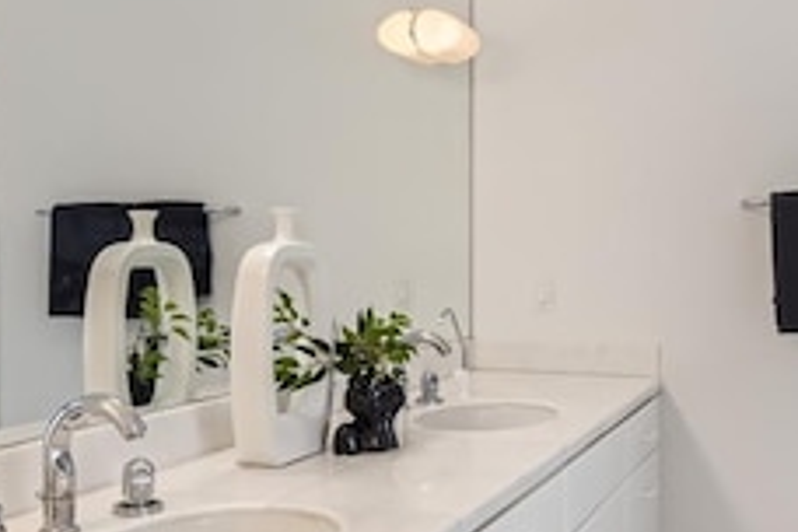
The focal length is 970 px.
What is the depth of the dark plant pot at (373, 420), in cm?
180.9
